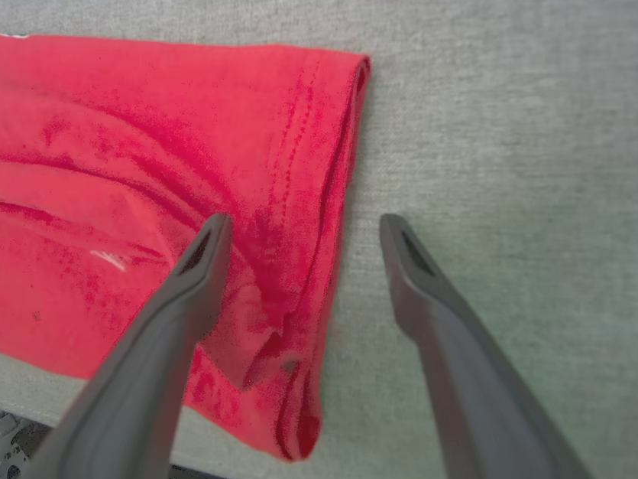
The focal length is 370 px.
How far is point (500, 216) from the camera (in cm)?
10.4
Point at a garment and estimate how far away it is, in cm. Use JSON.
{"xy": [33, 158], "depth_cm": 14.6}
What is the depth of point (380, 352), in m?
0.11
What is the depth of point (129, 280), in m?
0.14
